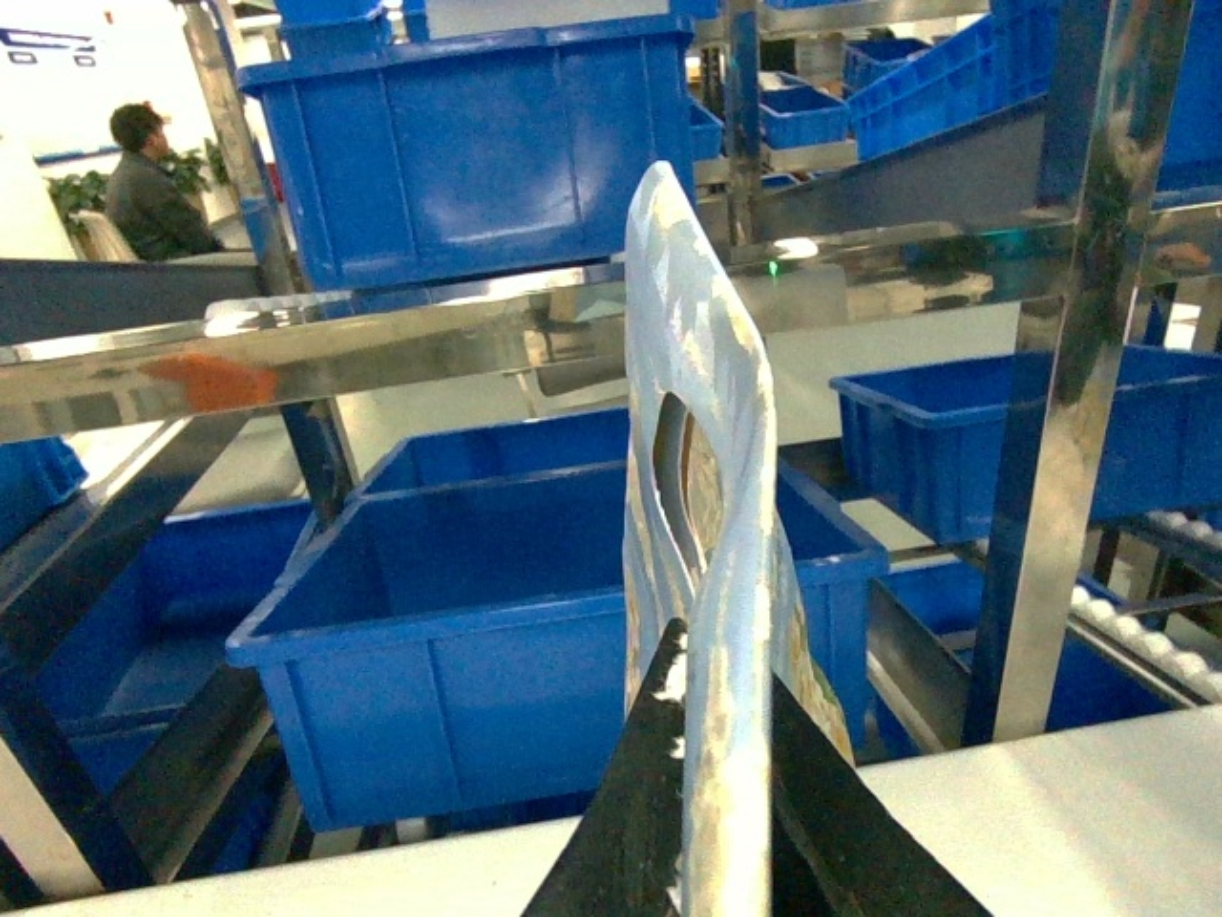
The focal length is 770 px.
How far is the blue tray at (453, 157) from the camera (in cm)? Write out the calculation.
Physical span ~ 31.9 cm
Edge pixels: (284, 178), (687, 129)
Span in the image = sqrt((687 - 284)**2 + (178 - 129)**2) = 406 px
Distance = focal length * physical span / span in the image = 770 * 31.9 / 406 = 60.5 cm
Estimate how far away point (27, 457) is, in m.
0.67
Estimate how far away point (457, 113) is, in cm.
59.0
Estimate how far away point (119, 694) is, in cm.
114.9
